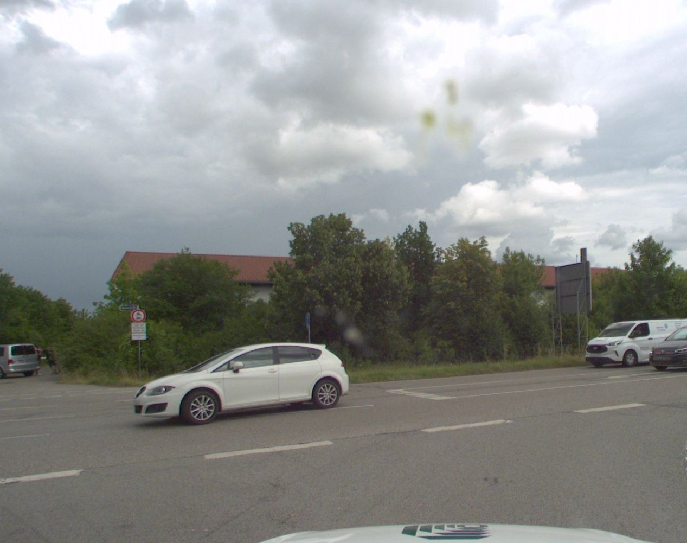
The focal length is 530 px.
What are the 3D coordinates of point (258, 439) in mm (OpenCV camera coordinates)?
(-1193, 2420, 7801)

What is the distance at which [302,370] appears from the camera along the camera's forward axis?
36.6 feet

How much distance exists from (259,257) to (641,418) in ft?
168

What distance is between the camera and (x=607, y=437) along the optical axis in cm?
623

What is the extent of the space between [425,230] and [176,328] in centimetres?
1783

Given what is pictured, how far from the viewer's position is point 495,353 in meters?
28.8

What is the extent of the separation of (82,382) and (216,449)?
22.2 meters

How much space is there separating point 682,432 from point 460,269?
2467 centimetres

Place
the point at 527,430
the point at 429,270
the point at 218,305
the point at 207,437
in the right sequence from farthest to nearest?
the point at 429,270, the point at 218,305, the point at 207,437, the point at 527,430

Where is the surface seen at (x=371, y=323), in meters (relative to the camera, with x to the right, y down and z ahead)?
(1.63, 2.72, 28.26)

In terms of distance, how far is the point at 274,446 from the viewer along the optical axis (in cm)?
712

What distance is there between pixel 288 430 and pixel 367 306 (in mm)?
19946

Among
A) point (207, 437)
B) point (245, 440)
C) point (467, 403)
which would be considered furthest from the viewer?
point (467, 403)

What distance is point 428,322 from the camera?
3172 cm

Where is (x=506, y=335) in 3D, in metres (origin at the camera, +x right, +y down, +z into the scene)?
(9.56, 3.63, 29.44)

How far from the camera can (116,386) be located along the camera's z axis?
79.9ft

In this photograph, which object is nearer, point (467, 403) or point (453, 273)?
point (467, 403)

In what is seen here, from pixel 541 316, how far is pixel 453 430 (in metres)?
25.6

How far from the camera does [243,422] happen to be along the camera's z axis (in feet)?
32.6

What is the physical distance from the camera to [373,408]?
1076 cm

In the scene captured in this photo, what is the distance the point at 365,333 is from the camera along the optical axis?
98.4 feet

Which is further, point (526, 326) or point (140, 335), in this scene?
point (526, 326)

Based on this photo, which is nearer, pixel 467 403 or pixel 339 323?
pixel 467 403
